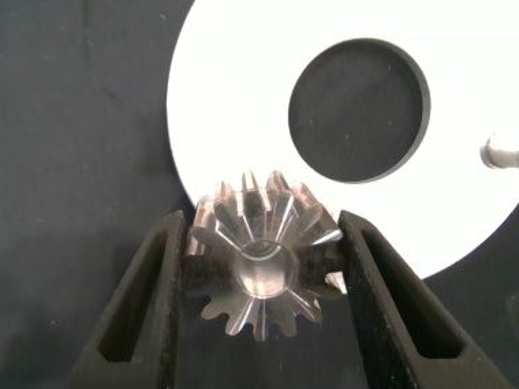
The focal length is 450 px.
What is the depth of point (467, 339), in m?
0.079
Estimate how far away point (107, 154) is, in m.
0.173
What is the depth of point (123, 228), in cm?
18.0
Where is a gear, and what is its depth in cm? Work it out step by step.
Pixel: (260, 225)
Edge pixels: (264, 186), (264, 337)
Span in pixels = 337 - 186 = 151 px
Real span ≈ 3.9 cm
Depth = focal length · real span / span in pixels = 450 · 3.9 / 151 = 11.6 cm
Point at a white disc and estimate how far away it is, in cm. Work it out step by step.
Pixel: (478, 45)
Edge pixels: (170, 138), (488, 138)
Span in pixels = 488 - 170 = 318 px
Real span ≈ 11.5 cm
Depth = focal length · real span / span in pixels = 450 · 11.5 / 318 = 16.3 cm
